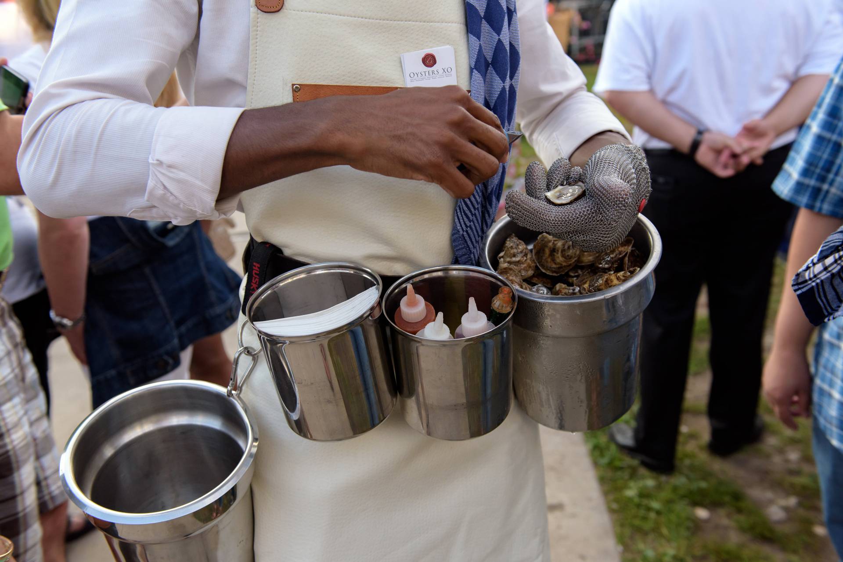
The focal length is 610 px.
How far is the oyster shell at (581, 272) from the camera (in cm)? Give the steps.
Edge pixels: (564, 276), (592, 267)
Actual size ≈ 5.2 cm
Size in the image = √((592 - 564)² + (276 - 267)²) = 29 px
Depth = focal length · actual size / size in the image = 610 · 5.2 / 29 = 109.4 cm
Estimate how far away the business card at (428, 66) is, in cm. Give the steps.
Edge pixels: (401, 66), (455, 66)
Actual size ≈ 8.8 cm
Size in the image = 455 - 401 = 54 px
Depth = focal length · actual size / size in the image = 610 · 8.8 / 54 = 99.4 cm
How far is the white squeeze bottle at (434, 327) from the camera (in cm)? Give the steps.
Edge pixels: (415, 334), (451, 334)
Actual size ≈ 5.2 cm
Size in the image = 451 - 415 = 36 px
Depth = focal length · actual size / size in the image = 610 · 5.2 / 36 = 88.1 cm
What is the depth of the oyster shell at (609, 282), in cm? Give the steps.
Edge pixels: (580, 289), (634, 271)
Actual size ≈ 9.4 cm
Size in the image = √((634 - 580)² + (289 - 271)²) = 57 px
Depth = focal length · actual size / size in the image = 610 · 9.4 / 57 = 100.6 cm
